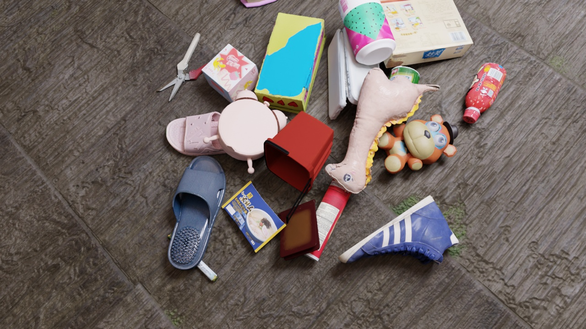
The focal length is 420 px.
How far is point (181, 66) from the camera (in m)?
1.05
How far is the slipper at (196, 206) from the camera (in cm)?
90.6
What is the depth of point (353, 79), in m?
0.91
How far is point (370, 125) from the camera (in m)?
0.83
